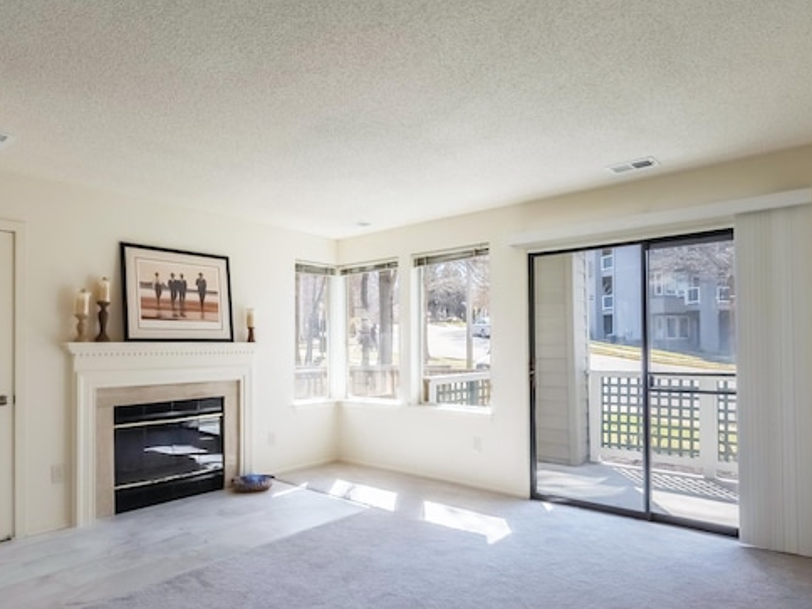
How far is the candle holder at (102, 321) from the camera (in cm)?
391.0
